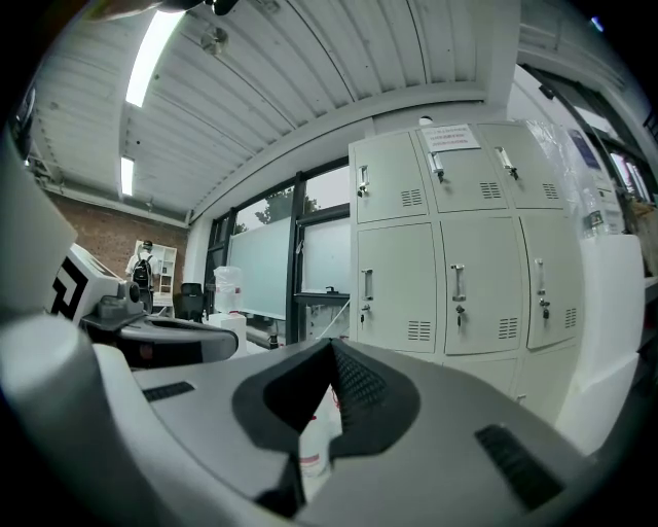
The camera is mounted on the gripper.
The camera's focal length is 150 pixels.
Estimate the distance from the camera to pixel (414, 320). Give it in cm. Answer: 44 centimetres
What's the camera's distance to pixel (287, 325)? Give it in cm. Answer: 154 centimetres
From where the camera stands, is pixel (465, 211) or pixel (258, 126) closer? Answer: pixel (465, 211)
For this image, determine the depth of pixel (251, 340). Give it in cm. Answer: 189 centimetres
Estimate how far from the lens pixel (271, 212) is. Give it in cm. Answer: 209 centimetres
In this picture, how far from the camera is pixel (271, 267)? Give it in cm. Answer: 189 centimetres
